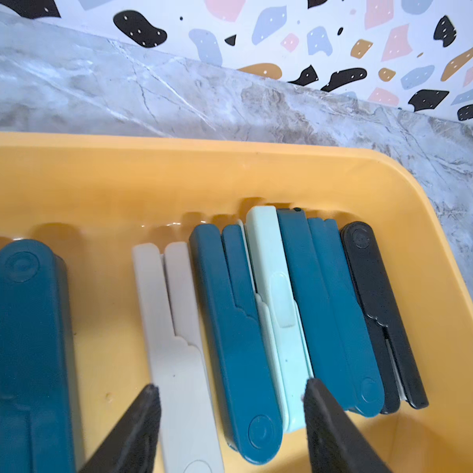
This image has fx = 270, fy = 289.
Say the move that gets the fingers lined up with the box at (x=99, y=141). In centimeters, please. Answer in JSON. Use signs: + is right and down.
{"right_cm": -6.2, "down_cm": -7.3}
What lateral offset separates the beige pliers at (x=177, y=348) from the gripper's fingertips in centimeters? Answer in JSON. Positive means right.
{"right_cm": -2.8}
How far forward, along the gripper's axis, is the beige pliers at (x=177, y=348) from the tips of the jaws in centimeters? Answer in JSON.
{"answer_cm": 4.7}
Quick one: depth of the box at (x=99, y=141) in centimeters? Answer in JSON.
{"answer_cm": 12.7}
